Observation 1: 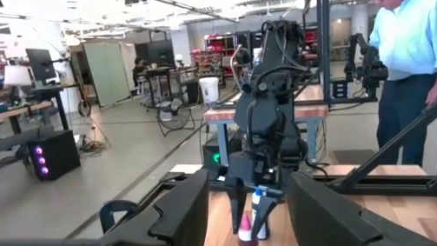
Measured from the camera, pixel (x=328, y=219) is 0.07 m away.
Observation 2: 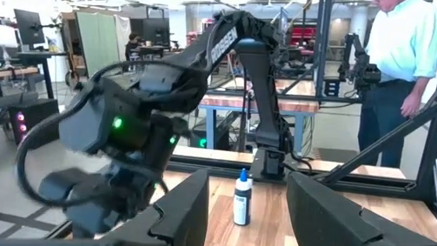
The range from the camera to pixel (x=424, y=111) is 0.62 m.
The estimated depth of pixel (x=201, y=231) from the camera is 0.08 m.
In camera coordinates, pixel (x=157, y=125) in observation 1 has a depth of 5.36 m.
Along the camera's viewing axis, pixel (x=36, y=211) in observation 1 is 2.71 m out.
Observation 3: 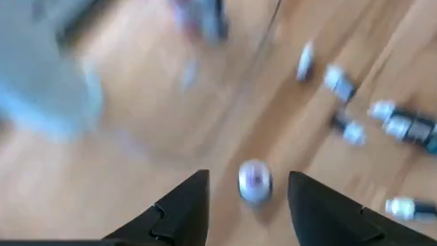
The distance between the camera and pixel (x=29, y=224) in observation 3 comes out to 0.35 m.
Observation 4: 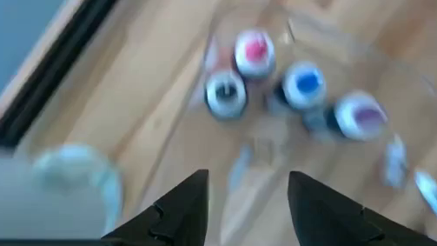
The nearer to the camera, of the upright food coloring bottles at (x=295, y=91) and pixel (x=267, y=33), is the upright food coloring bottles at (x=295, y=91).
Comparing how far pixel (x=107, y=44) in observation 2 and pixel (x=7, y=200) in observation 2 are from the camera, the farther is pixel (x=107, y=44) in observation 2.
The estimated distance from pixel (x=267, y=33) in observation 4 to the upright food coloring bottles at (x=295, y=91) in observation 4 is 0.13 m.
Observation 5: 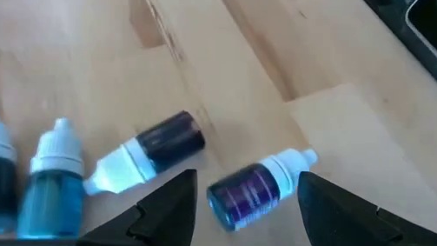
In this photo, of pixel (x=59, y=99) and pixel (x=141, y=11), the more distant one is pixel (x=141, y=11).
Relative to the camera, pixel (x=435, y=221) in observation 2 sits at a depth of 0.60 m.
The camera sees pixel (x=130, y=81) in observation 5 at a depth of 0.17 m.
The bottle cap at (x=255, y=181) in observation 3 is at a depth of 0.34 m.
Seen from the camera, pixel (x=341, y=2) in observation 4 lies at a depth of 0.31 m.
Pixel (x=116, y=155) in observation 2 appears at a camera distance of 0.30 m.
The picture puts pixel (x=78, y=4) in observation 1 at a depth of 5.13 m.
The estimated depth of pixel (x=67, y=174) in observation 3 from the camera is 0.37 m.
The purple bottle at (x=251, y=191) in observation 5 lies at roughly 0.11 m from the camera.
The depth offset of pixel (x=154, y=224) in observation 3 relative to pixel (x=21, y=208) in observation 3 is -0.30 m.
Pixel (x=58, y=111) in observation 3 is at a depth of 0.36 m.
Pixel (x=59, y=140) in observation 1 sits 3.52 m from the camera.
